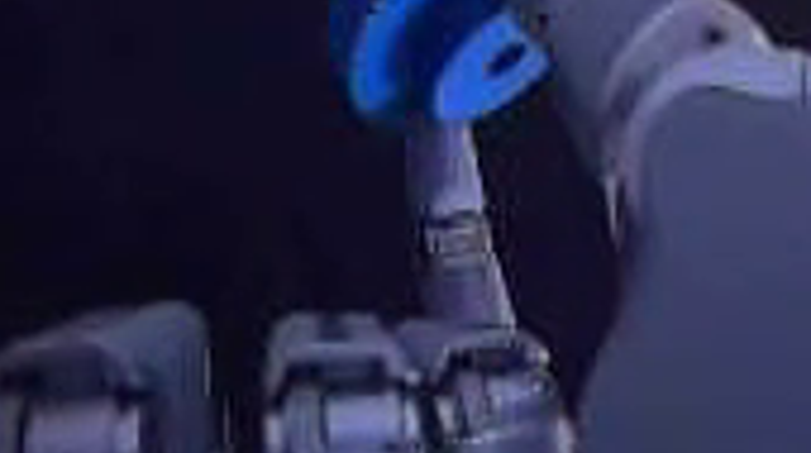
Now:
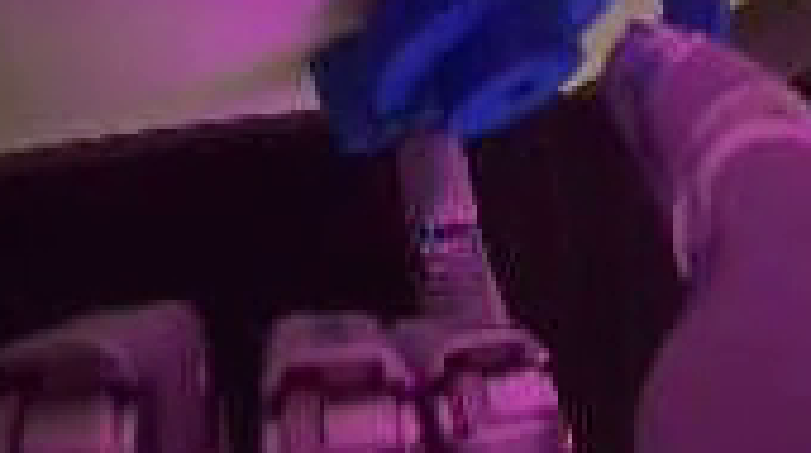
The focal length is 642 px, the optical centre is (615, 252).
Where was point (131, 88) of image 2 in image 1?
out of view
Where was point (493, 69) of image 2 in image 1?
moved
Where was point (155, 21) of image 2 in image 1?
out of view
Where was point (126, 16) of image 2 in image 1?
out of view
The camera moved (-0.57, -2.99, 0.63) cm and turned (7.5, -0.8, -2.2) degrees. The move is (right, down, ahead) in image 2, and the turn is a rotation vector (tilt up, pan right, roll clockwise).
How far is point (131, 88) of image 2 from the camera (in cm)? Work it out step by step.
Match in image 1: out of view, so can't triangulate
Depth by eye: about 11.7 cm
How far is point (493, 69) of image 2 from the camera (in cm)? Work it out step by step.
Match in image 1: it moved, so can't triangulate
Depth by eye: about 12.7 cm
